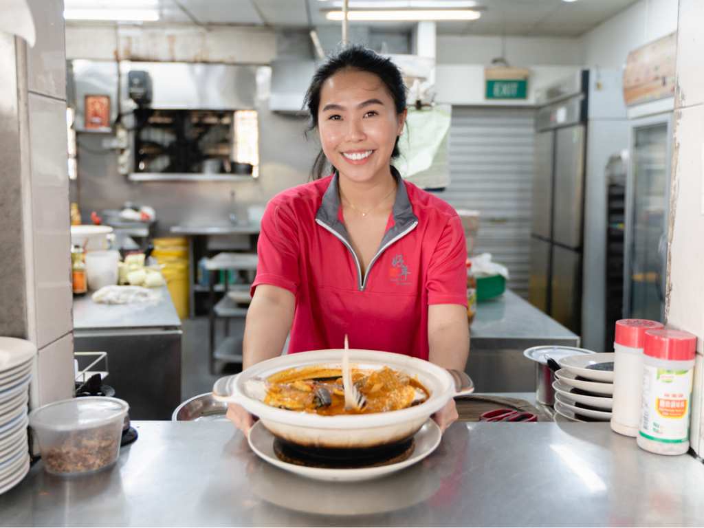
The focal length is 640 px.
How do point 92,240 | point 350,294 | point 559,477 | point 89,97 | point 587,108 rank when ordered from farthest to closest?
point 89,97 > point 587,108 > point 92,240 > point 350,294 > point 559,477

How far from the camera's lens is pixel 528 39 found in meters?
7.87

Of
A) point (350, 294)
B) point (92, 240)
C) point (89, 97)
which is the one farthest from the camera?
point (89, 97)

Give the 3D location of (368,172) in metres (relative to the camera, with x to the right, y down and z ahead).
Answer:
(0.05, -0.27, 1.91)

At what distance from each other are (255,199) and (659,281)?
16.1ft

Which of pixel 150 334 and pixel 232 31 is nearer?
pixel 150 334

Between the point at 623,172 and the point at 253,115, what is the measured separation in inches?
172

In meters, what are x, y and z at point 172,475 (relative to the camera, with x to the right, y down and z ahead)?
(-0.31, 0.36, 1.09)

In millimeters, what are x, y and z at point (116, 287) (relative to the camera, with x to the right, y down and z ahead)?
(-1376, 135, 3760)

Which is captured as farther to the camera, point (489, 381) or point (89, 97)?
point (89, 97)

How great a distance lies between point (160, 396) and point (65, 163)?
2.05m

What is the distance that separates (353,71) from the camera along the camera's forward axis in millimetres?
1923

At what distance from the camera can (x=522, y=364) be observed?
3.07 metres

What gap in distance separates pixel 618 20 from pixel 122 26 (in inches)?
222

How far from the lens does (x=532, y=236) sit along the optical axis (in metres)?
7.45

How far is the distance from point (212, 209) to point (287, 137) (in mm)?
1298

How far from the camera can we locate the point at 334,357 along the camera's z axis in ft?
4.38

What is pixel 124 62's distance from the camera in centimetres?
773

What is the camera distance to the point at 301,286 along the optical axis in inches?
79.7

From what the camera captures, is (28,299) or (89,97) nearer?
(28,299)

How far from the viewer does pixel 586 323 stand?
6023mm

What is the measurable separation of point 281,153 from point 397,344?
20.7 ft

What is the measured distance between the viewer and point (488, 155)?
8.01m
